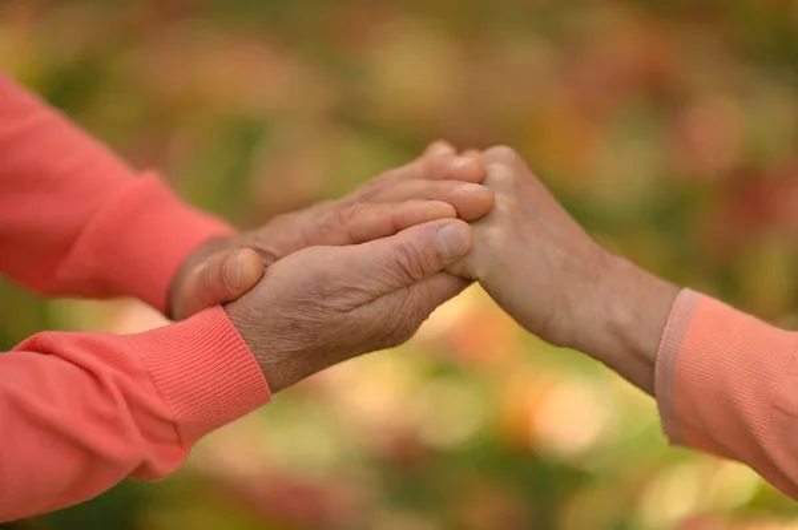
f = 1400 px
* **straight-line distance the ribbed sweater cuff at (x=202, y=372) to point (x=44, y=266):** 7.9 inches
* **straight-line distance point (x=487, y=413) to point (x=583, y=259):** 8.7 inches
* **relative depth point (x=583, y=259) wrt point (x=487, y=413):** -7.4 inches
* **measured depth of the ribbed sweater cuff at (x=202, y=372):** 28.7 inches
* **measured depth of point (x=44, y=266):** 34.6 inches
